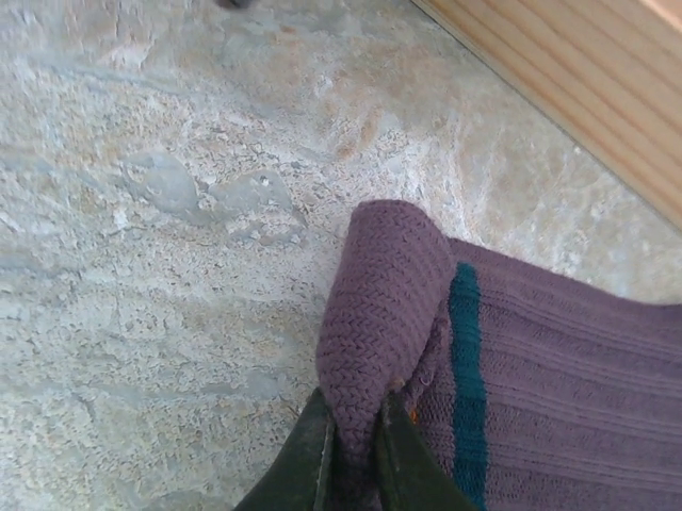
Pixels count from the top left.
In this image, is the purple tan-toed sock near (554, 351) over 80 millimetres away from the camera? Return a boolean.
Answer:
True
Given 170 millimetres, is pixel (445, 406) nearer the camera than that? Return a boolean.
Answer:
True
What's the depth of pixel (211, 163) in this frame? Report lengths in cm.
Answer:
12 centimetres.
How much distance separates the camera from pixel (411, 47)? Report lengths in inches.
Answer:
7 inches.
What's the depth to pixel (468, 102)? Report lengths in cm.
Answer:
16 centimetres.
